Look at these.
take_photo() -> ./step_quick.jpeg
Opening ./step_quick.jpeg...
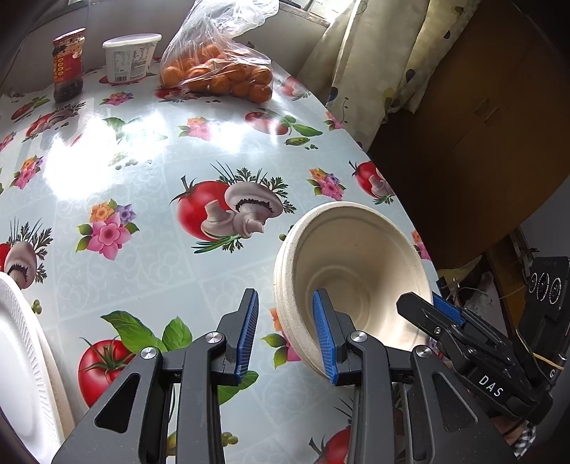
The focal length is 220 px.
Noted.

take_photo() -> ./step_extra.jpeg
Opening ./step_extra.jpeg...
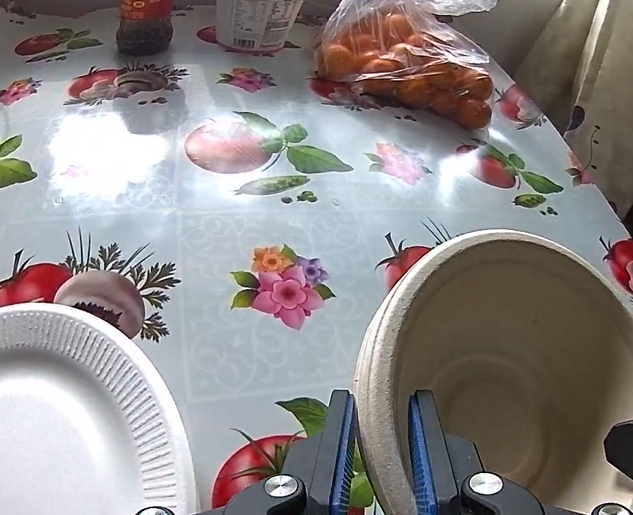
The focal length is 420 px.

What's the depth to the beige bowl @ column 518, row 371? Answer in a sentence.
The z-distance from the camera to the beige bowl @ column 518, row 371 is 160 millimetres.
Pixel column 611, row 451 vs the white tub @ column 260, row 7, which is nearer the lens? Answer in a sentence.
Between pixel column 611, row 451 and the white tub @ column 260, row 7, the one closer to the camera is pixel column 611, row 451.
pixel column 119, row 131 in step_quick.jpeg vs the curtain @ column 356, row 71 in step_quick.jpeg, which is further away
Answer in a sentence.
Seen from the camera, of pixel column 119, row 131 in step_quick.jpeg and the curtain @ column 356, row 71 in step_quick.jpeg the further one is the curtain @ column 356, row 71 in step_quick.jpeg.
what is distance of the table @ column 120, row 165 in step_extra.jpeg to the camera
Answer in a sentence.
In camera coordinates, the table @ column 120, row 165 in step_extra.jpeg has a depth of 279 millimetres.
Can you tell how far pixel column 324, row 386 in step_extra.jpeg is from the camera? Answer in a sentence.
Measured from the camera, pixel column 324, row 386 in step_extra.jpeg is 206 millimetres away.
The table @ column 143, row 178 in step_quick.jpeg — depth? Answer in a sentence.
The z-distance from the camera to the table @ column 143, row 178 in step_quick.jpeg is 171 millimetres.
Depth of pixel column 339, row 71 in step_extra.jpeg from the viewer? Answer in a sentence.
From the lens, pixel column 339, row 71 in step_extra.jpeg is about 413 millimetres away.
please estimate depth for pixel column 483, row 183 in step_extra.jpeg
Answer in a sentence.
The range from the camera to pixel column 483, row 183 in step_extra.jpeg is 366 millimetres.
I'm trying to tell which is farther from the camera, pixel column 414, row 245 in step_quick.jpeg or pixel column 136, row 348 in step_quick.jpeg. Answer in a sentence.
Of pixel column 414, row 245 in step_quick.jpeg and pixel column 136, row 348 in step_quick.jpeg, the one farther from the camera is pixel column 414, row 245 in step_quick.jpeg.
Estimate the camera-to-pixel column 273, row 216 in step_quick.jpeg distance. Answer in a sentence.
Pixel column 273, row 216 in step_quick.jpeg lies at roughly 208 millimetres from the camera.
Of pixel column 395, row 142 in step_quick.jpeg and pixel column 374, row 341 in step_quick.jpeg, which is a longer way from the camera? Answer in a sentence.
Looking at pixel column 395, row 142 in step_quick.jpeg and pixel column 374, row 341 in step_quick.jpeg, the one further back is pixel column 395, row 142 in step_quick.jpeg.
